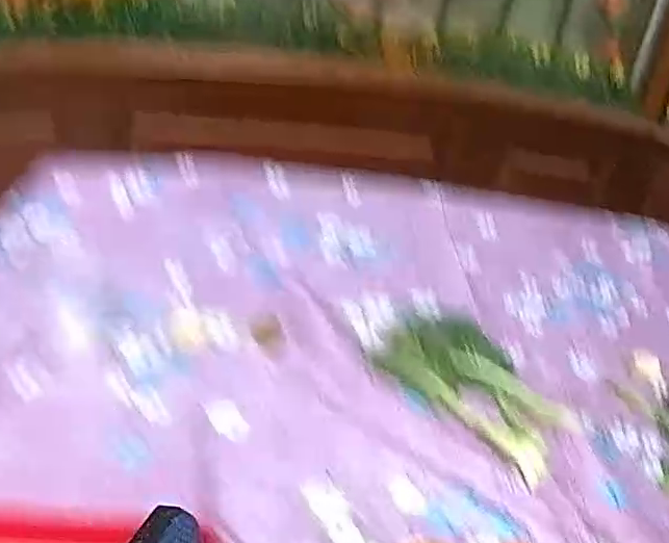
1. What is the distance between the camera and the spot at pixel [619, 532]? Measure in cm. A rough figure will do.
The spot at pixel [619, 532] sits 38 cm from the camera.
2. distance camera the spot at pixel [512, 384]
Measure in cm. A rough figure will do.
In camera coordinates, the spot at pixel [512, 384] has a depth of 49 cm.
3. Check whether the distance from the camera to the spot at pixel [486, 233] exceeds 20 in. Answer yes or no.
yes
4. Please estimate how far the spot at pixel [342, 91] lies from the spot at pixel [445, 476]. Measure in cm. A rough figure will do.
The direct distance between the spot at pixel [342, 91] and the spot at pixel [445, 476] works out to 107 cm.
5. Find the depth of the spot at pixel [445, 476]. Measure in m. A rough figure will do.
The estimated depth of the spot at pixel [445, 476] from the camera is 0.41 m.
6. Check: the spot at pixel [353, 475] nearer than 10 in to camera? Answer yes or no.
no
